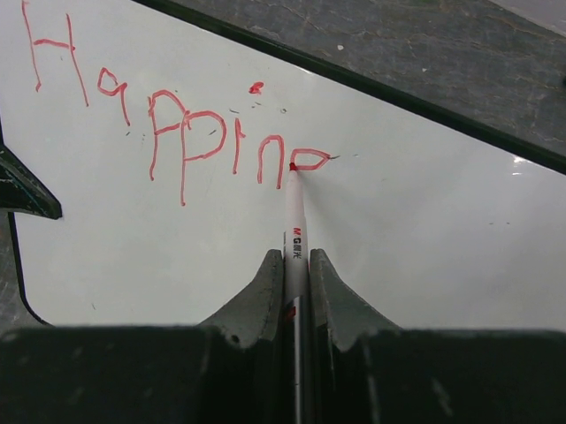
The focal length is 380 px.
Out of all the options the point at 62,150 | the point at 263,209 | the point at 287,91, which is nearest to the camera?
the point at 287,91

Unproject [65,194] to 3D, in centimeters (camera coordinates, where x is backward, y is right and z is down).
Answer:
(-26.3, -14.5, -1.2)

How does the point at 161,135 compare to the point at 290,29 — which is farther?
the point at 290,29

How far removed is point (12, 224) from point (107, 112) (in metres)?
0.15

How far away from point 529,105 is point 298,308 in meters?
0.41

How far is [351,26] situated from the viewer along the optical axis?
44.2 cm

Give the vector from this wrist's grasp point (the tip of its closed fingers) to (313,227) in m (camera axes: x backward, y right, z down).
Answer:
(-0.046, 0.009, -0.010)

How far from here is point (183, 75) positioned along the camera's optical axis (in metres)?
0.19

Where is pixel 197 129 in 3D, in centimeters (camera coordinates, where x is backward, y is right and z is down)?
(-19.9, -4.3, -4.2)

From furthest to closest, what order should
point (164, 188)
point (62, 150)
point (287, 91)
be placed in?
point (62, 150)
point (164, 188)
point (287, 91)

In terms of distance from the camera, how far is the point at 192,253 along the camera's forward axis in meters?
0.24

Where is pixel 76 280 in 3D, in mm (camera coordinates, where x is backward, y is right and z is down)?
(-303, -160, 53)

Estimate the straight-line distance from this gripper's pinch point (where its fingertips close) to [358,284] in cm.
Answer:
6.3

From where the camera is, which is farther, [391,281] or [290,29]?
[290,29]

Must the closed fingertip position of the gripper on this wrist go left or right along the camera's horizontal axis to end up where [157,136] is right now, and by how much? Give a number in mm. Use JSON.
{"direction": "left", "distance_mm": 74}

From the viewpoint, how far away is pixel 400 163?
0.540 feet

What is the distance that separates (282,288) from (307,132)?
0.09m

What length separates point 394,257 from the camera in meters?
0.18

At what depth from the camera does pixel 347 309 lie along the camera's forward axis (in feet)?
0.29

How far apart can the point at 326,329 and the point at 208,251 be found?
16.5cm

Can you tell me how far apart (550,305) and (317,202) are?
115 mm

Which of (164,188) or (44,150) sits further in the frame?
(44,150)

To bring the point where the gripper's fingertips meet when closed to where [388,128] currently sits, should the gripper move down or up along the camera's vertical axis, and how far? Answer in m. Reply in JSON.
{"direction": "up", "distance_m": 0.053}

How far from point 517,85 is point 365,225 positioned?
1.113ft

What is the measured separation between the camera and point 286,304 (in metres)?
0.12

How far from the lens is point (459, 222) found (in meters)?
0.16

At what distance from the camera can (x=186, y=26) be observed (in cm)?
17.7
